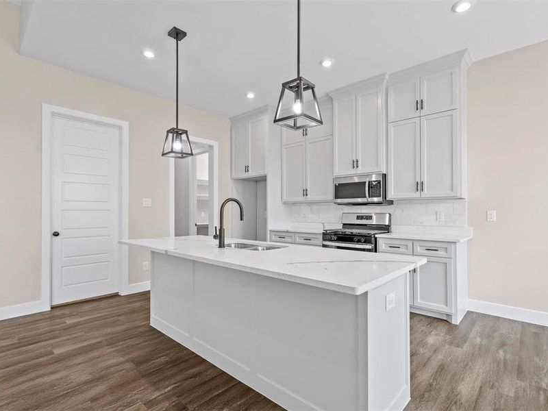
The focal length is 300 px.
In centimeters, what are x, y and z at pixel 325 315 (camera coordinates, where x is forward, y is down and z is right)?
(158, 57, 27)

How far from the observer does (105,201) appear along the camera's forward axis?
3.98 m

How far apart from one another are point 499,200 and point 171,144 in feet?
11.2

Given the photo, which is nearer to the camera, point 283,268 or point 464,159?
point 283,268

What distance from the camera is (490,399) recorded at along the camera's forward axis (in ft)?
6.04

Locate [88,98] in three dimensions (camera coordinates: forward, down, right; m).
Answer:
(3.79, -1.34, -2.31)

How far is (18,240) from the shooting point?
128 inches

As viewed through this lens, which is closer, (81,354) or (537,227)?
(81,354)

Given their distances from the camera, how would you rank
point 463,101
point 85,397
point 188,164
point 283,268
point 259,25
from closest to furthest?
1. point 283,268
2. point 85,397
3. point 259,25
4. point 463,101
5. point 188,164

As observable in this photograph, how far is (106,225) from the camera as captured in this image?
13.1 ft

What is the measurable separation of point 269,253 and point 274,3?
2001 millimetres

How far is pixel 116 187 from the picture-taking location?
13.4 feet

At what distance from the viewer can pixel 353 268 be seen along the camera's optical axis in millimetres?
1576

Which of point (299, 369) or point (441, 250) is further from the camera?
point (441, 250)

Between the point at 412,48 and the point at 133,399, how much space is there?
3.80 m

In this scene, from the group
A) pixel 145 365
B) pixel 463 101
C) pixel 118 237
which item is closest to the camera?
pixel 145 365

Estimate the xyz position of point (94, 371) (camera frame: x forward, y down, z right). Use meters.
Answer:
(2.16, 1.18, -1.28)

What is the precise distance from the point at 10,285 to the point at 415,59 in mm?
4959

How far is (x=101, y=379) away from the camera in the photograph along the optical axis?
2.06 metres

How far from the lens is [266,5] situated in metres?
2.49

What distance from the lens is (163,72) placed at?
3672 millimetres

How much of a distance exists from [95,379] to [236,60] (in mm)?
3206

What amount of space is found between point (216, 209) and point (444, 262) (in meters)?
3.42
